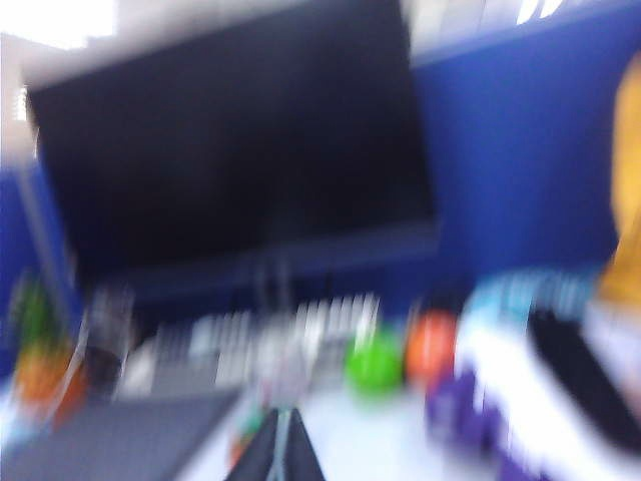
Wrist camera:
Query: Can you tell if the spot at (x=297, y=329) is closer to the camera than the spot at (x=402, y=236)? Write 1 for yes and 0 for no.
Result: 0
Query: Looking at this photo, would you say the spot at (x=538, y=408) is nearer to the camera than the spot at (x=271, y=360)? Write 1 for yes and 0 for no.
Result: 1
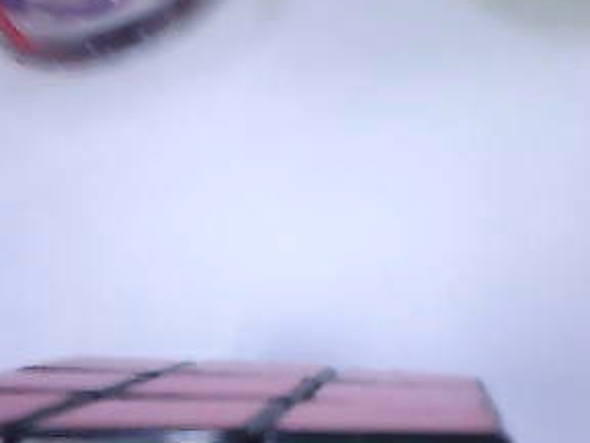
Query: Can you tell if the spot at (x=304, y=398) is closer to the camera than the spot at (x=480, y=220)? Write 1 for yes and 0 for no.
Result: 1
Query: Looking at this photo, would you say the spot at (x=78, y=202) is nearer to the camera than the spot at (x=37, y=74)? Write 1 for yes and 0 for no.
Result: 1
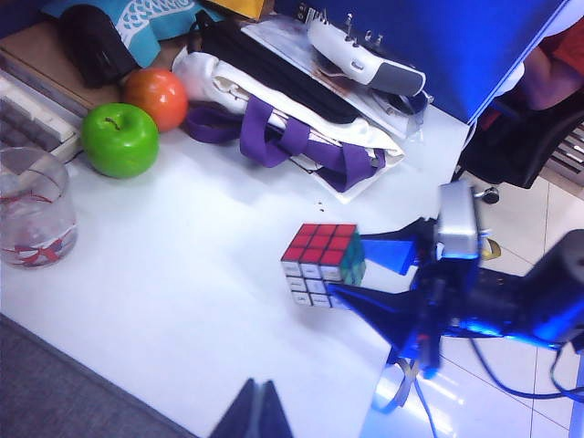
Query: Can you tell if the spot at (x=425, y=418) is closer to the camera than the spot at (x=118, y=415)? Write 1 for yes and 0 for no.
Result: 0
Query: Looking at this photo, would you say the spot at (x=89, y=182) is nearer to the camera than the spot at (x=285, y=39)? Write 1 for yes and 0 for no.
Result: 1
